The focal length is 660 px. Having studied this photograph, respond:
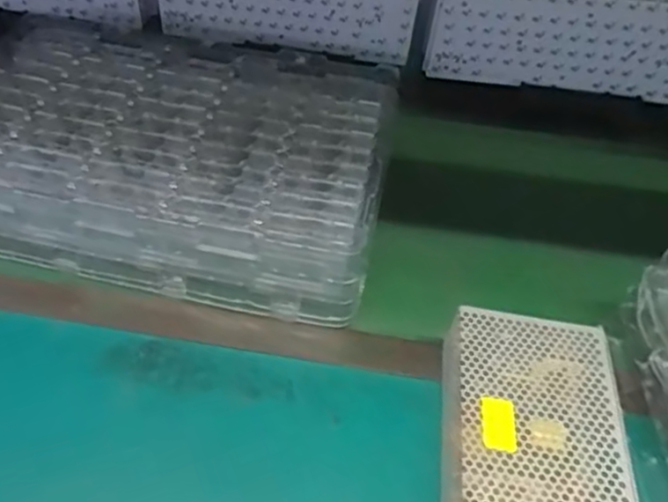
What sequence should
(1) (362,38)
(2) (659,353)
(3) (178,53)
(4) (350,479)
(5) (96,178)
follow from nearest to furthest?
(4) (350,479) < (2) (659,353) < (5) (96,178) < (3) (178,53) < (1) (362,38)

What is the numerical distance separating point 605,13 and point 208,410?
59.1 cm

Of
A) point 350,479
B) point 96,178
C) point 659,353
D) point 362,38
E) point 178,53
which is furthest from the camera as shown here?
point 362,38

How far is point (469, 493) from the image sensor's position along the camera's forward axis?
41.5cm

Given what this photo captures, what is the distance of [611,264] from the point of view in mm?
630

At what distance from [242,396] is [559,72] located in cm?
55.4

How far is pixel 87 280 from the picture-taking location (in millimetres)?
573

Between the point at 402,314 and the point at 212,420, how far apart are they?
202 millimetres

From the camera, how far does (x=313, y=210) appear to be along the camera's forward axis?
1.925ft

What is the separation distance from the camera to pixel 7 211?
549mm

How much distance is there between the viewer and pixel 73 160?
0.585 m

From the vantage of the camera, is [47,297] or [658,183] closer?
[47,297]

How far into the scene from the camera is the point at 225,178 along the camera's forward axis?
606mm

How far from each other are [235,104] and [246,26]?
0.653 ft

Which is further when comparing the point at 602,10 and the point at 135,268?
the point at 602,10

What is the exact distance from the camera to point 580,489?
43.1 cm

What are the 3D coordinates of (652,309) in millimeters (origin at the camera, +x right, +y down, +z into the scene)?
(245, 47, 544)

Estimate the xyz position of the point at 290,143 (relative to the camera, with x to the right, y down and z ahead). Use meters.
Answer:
(-0.043, -0.101, 0.632)

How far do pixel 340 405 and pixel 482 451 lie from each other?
11.8 cm

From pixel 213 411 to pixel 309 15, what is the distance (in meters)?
0.510

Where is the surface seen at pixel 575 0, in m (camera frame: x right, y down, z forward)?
(0.250, -0.263, 0.750)

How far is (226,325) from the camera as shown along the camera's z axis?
21.73 inches

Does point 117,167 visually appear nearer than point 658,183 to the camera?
Yes
